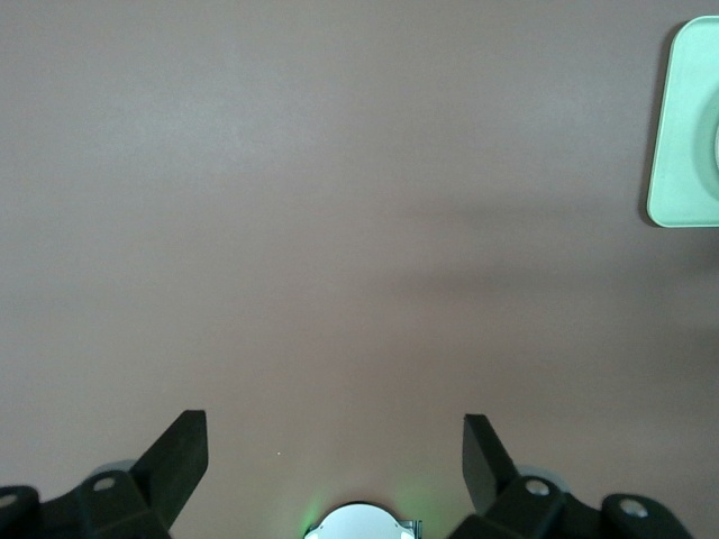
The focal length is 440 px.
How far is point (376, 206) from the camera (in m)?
0.60
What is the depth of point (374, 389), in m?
0.67
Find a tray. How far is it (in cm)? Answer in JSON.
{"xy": [682, 199], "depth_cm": 60.3}
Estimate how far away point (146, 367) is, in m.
0.66
